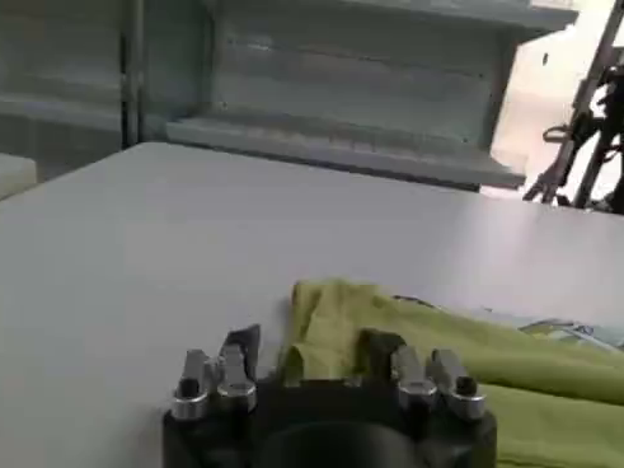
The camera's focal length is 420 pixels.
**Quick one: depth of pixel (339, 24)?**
approx. 126.3 cm

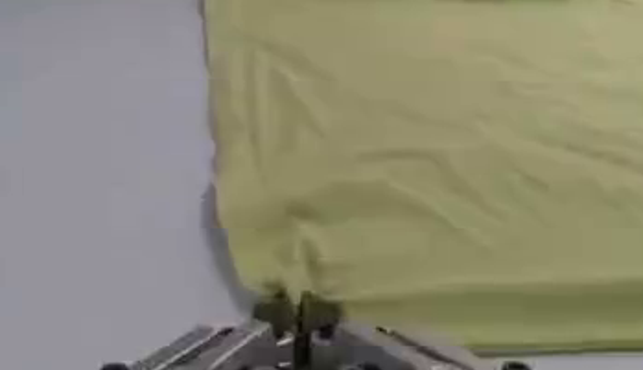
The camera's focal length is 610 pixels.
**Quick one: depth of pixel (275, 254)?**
approx. 24.8 cm

